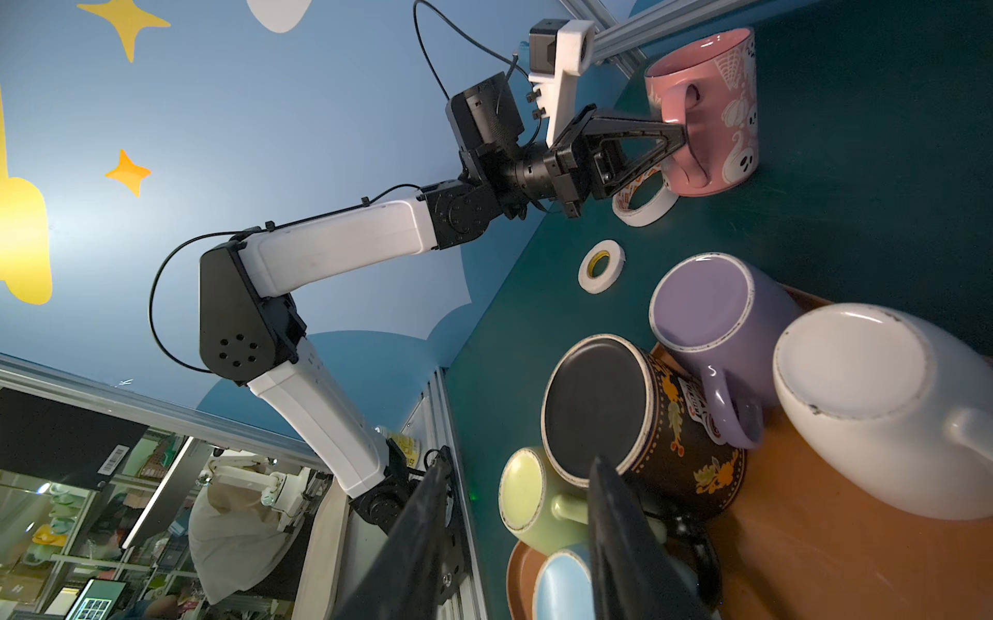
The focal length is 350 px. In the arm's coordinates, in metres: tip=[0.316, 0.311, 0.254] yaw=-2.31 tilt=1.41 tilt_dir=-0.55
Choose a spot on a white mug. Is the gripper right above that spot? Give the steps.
White mug: at (870, 408)
Spot straight below the gripper: (831, 612)
Error right in the image ≈ 0.076 m
Error up in the image ≈ 0.042 m
Image right, in the arm's axes = (cos(yaw), sin(yaw)) = (cos(-2.31), sin(-2.31)) = (-0.674, -0.739)
Image up, in the arm's axes = (-sin(yaw), cos(yaw)) = (0.739, -0.674)
Move = error right * image right + error up * image up = 0.076 * (-0.674, -0.739) + 0.042 * (0.739, -0.674) = (-0.020, -0.084) m
New position = tip + move = (0.316, 0.311) + (-0.020, -0.084) = (0.296, 0.227) m
Distance to move = sqrt((-0.020)^2 + (-0.084)^2) = 0.086 m
Lined up (within 0.02 m)? 0.086 >= 0.02, so no
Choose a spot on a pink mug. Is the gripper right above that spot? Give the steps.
Pink mug: at (720, 107)
Spot straight below the gripper: (831, 612)
Error right in the image ≈ 0.133 m (measured parallel to the ground, though from here the point appears left of the landing spot)
Error up in the image ≈ 0.279 m
Image right, in the arm's axes = (cos(yaw), sin(yaw)) = (cos(-2.31), sin(-2.31)) = (-0.674, -0.739)
Image up, in the arm's axes = (-sin(yaw), cos(yaw)) = (0.739, -0.674)
Move = error right * image right + error up * image up = 0.133 * (-0.674, -0.739) + 0.279 * (0.739, -0.674) = (0.117, -0.286) m
New position = tip + move = (0.316, 0.311) + (0.117, -0.286) = (0.433, 0.025) m
Distance to move = sqrt(0.117^2 + (-0.286)^2) = 0.309 m
Lined up (within 0.02 m)? 0.309 >= 0.02, so no
